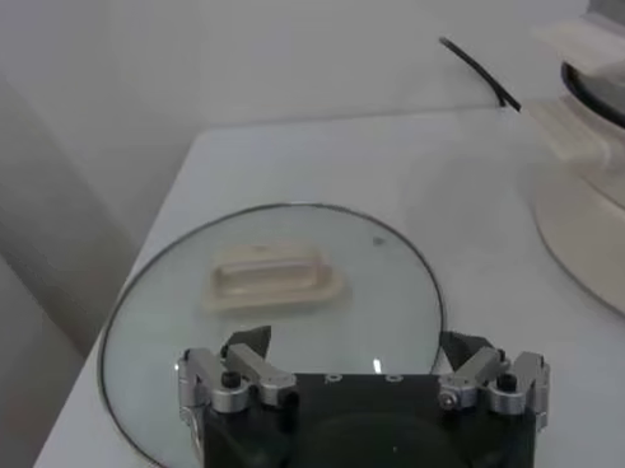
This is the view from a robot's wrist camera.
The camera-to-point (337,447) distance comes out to 12.4 centimeters.
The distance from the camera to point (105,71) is 56.1 centimeters.
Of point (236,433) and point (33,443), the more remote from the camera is point (33,443).
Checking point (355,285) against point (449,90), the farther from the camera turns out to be point (449,90).
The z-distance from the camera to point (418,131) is 55.0 centimeters.
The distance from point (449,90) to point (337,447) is 55.1 centimeters.
